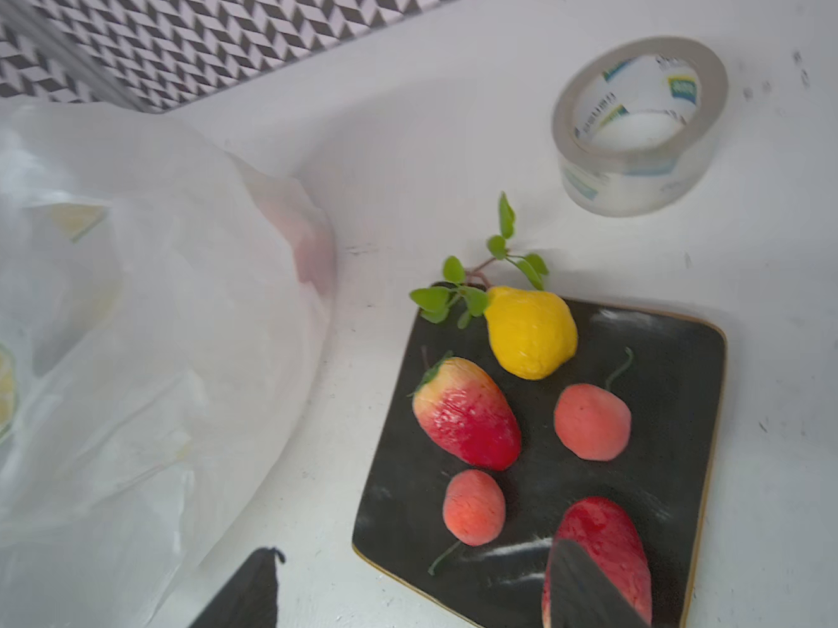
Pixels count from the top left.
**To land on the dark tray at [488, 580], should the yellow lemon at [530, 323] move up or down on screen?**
Down

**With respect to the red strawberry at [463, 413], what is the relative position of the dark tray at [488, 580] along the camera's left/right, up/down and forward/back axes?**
Right 1.5 centimetres, down 9.5 centimetres, back 0.2 centimetres

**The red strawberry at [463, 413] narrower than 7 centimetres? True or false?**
True

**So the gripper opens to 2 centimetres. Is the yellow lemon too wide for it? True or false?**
True

